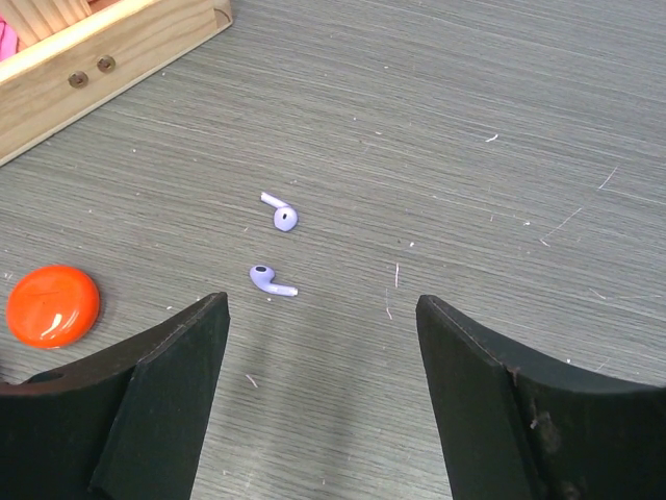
### how far is it the surface at x=92, y=275 to the surface at x=551, y=367
[cm] Tell me briefly.
It comes to 26.5 centimeters.

### Distance, the surface at x=357, y=403 to the surface at x=164, y=463 (cm)? Tell me briefly.
About 16.4 centimeters, straight-line.

### Order the surface at x=164, y=463 and the surface at x=92, y=275 by distance to the camera: which is closest? Tell me briefly.
That's the surface at x=164, y=463.

